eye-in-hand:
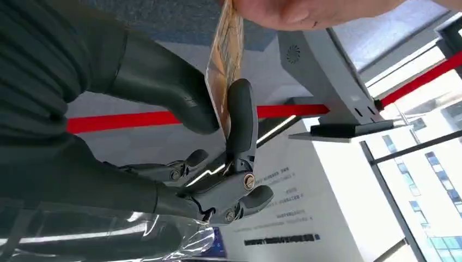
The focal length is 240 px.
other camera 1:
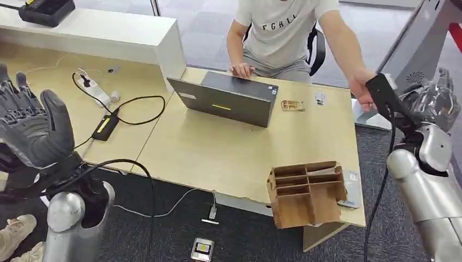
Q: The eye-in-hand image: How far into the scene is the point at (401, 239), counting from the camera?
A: about 2.99 meters
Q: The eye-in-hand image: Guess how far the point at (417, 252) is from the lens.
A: about 3.02 meters
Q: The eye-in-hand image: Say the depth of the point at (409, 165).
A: about 3.16 meters
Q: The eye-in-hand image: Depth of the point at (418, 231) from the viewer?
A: about 3.11 meters
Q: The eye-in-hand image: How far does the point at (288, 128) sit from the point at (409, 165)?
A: about 1.71 meters
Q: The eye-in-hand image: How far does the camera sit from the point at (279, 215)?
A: about 3.49 meters
